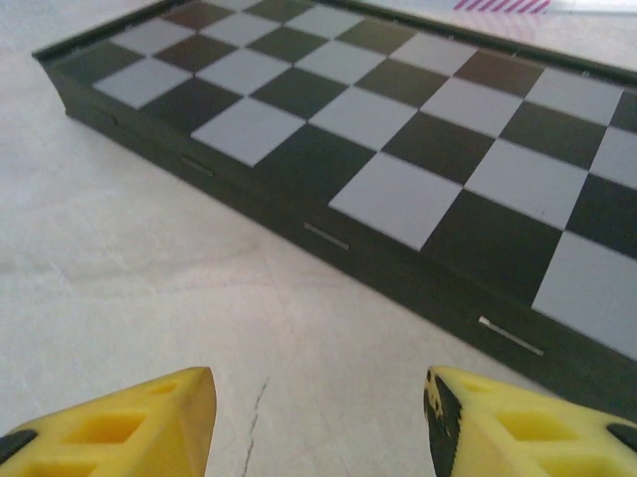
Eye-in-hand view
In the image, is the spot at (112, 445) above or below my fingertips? below
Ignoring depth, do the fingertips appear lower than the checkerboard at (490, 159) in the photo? yes
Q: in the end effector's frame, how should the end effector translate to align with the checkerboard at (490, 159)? right 7.6 cm; up 2.9 cm
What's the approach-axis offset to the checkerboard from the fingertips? around 10.2 cm
